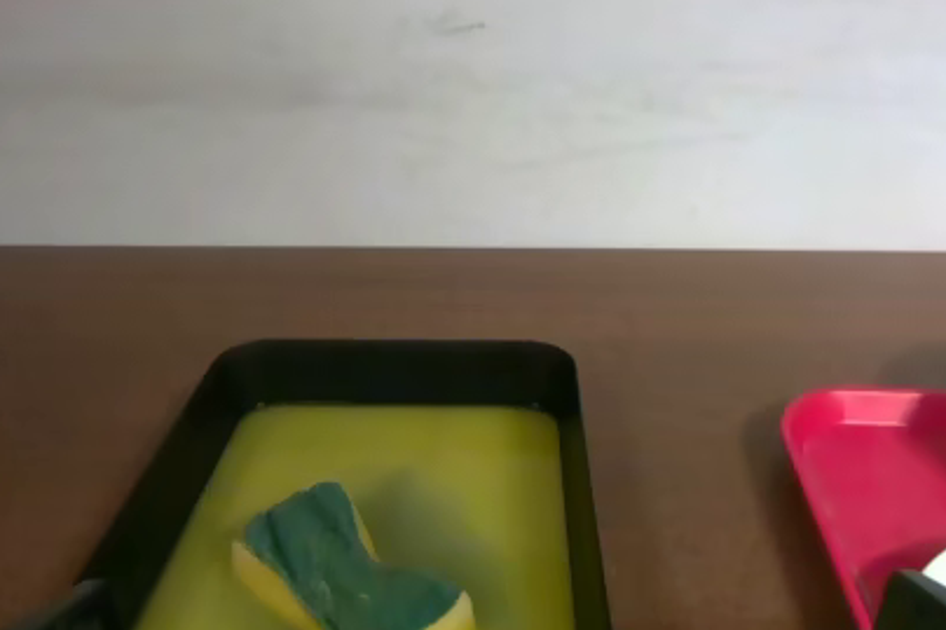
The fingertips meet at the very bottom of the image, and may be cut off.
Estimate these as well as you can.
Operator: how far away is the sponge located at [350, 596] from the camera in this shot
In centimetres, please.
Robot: The range from the camera to the sponge located at [350, 596] is 27.5 centimeters.
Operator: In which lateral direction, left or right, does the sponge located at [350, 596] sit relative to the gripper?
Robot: To reach the sponge located at [350, 596], the hand has to go left.
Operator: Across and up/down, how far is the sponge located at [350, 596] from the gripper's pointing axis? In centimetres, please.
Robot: The alignment correction needed for the sponge located at [350, 596] in the gripper frame is 5.6 centimeters left and 12.9 centimeters down.
